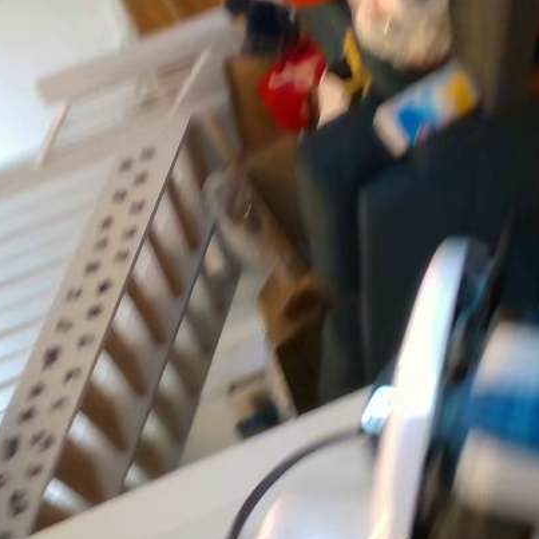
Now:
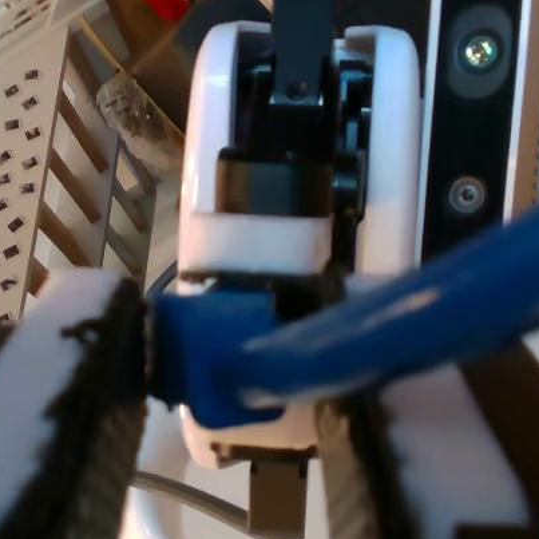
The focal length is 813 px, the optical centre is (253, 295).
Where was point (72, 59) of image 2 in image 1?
[188, 146]
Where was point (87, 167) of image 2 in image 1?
[179, 244]
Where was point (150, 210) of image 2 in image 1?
[230, 293]
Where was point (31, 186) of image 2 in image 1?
[125, 253]
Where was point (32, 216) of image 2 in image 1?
[120, 284]
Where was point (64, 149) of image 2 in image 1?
[162, 224]
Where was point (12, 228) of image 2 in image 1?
[99, 292]
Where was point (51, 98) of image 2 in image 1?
[160, 177]
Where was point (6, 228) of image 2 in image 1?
[93, 291]
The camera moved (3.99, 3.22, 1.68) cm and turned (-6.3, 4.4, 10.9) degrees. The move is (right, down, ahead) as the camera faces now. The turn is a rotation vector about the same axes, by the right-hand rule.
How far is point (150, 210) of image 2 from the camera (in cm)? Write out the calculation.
In image 1: (230, 293)
Lens distortion: small
With the camera's turn undone = (230, 293) rotated by (6.3, -4.4, -10.9) degrees = (159, 214)
Disparity in x = 159 - 150 = 9 px, too small to triangulate
Depth ≈ 336.8 cm
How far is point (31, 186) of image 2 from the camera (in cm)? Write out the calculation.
In image 1: (125, 253)
Lens distortion: small
With the camera's turn undone = (125, 253) rotated by (6.3, -4.4, -10.9) degrees = (44, 193)
Disparity in x = 44 - 31 = 13 px
Pixels from centre = 44 - 253 = -209 px
Depth = (focal length * move right - pixels from centre * move ahead) / disparity = (813 * 3.99 - (-209) * 1.68) / 13 = (3243.87 - (-351.12)) / 13 = 3594.99 / 13 = 276.5 cm
